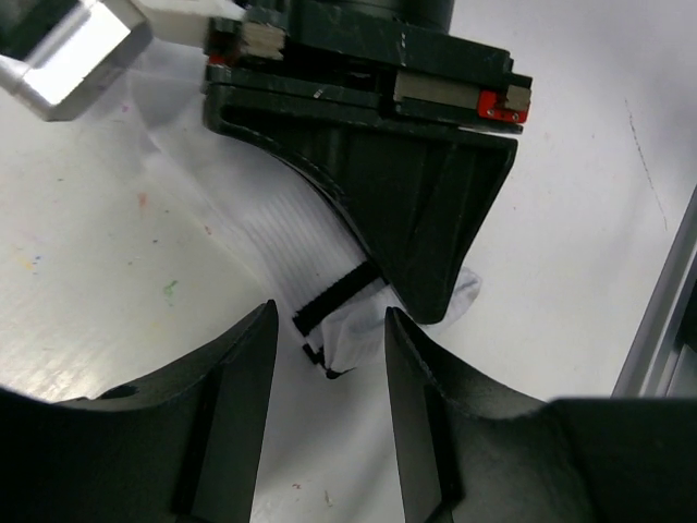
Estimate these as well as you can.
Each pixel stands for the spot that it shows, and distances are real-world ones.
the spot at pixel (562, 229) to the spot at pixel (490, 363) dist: 10.1 cm
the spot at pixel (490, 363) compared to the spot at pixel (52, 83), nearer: the spot at pixel (52, 83)
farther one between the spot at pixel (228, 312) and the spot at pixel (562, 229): the spot at pixel (562, 229)
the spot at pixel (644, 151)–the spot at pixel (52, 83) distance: 35.6 cm
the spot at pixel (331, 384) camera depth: 18.7 cm
